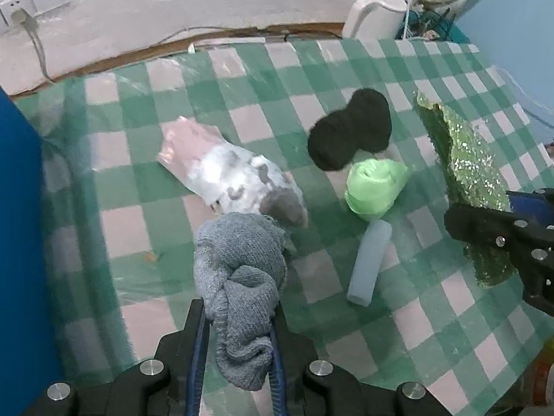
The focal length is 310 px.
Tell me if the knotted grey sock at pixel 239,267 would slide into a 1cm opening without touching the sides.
no
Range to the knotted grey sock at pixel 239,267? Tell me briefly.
The knotted grey sock at pixel 239,267 is at a depth of 11.4cm.
